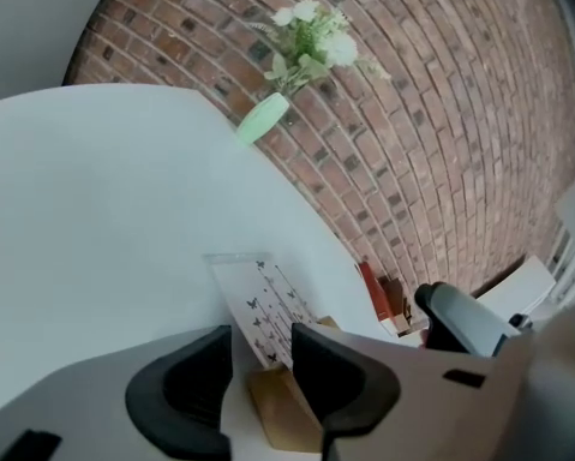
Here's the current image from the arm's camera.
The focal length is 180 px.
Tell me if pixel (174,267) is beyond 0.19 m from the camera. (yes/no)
no
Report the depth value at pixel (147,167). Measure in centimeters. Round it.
around 11 cm
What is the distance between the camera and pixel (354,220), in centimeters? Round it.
around 59 cm
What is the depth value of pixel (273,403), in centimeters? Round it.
around 8 cm
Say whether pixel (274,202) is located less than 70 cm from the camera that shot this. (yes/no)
yes
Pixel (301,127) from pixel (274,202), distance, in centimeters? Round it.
around 25 cm
